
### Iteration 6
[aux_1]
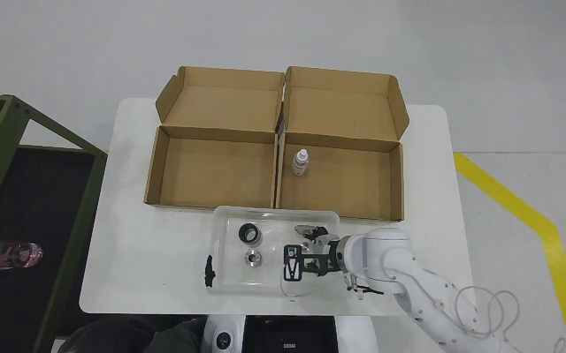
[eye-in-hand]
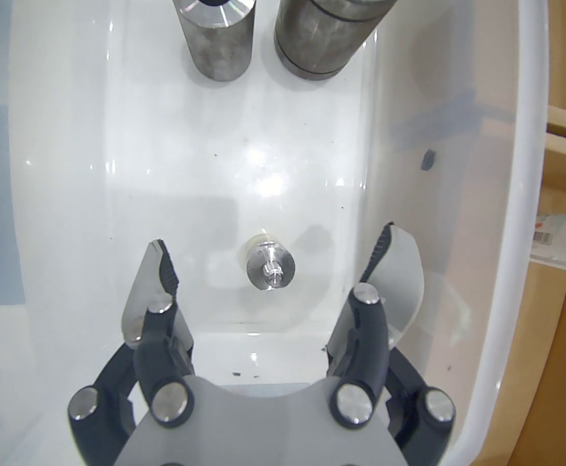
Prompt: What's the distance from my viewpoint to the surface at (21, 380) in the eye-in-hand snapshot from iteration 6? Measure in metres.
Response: 0.156


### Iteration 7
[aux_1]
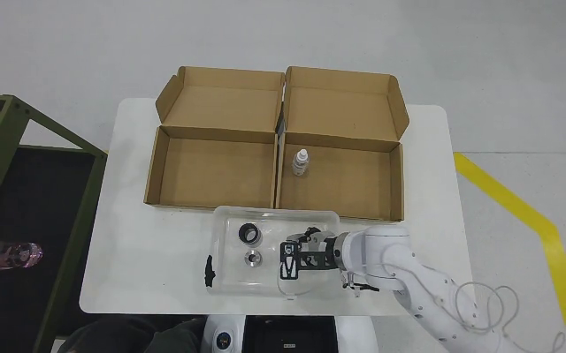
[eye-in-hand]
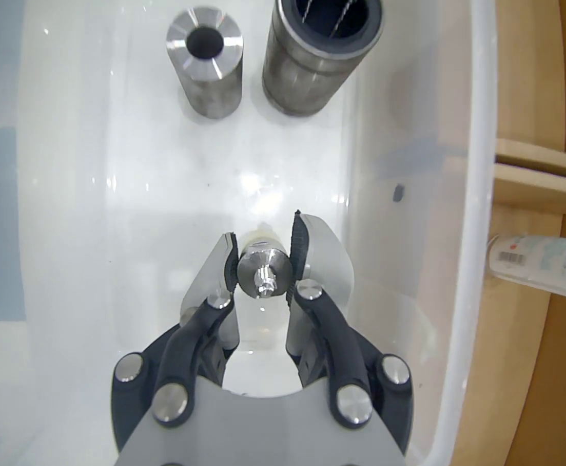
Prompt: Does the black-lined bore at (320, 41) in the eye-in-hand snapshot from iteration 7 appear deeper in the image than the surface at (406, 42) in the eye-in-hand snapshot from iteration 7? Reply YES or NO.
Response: NO.

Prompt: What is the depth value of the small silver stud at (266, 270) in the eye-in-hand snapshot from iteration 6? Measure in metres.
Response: 0.121

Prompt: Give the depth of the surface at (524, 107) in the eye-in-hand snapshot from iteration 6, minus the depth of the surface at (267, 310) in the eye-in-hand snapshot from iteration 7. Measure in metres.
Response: -0.106

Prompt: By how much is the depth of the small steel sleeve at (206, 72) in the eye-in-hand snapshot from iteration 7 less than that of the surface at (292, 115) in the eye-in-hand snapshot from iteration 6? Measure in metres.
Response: 0.043

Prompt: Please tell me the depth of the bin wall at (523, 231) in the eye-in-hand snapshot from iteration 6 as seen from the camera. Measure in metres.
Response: 0.084

